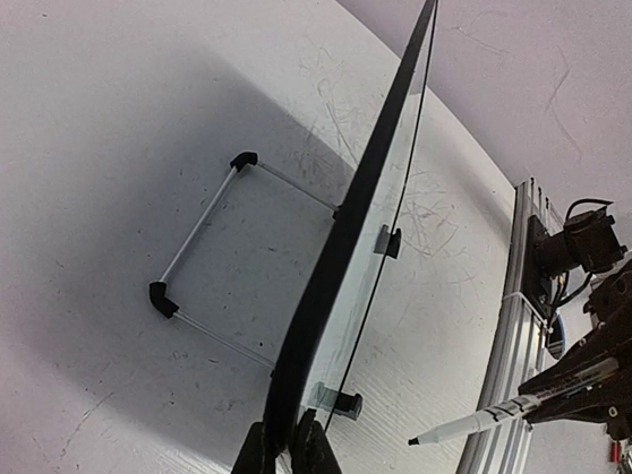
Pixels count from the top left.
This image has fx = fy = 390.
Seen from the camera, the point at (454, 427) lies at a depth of 0.156 m.
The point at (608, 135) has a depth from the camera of 0.533 m.
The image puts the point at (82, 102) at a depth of 0.265 m.
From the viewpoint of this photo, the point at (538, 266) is 0.534 m away.
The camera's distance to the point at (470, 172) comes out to 0.572 m.
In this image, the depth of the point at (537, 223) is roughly 0.586 m.
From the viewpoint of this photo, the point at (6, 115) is 0.222 m away.
